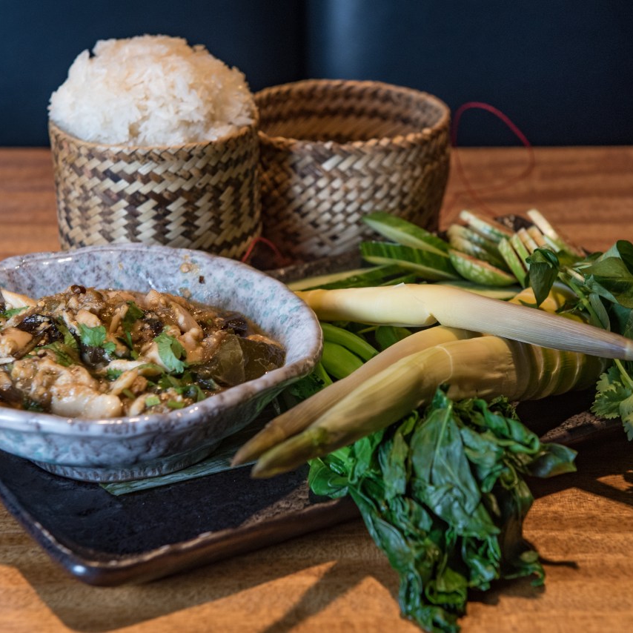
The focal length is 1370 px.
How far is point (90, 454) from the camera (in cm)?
49.9
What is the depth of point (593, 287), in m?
0.59
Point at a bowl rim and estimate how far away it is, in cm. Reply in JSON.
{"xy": [85, 425], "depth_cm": 48.5}
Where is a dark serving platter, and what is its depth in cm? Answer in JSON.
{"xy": [207, 499], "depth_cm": 52.7}
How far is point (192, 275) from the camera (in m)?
0.61
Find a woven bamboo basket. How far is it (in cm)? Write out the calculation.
Pixel: (157, 193)
Opposite edges: (57, 190), (256, 196)
Span in pixels = sqrt((256 - 57)^2 + (196 - 190)^2) = 199 px
Actual span: about 9.7 cm
Depth = focal length * actual span / span in pixels = 1370 * 9.7 / 199 = 66.8 cm
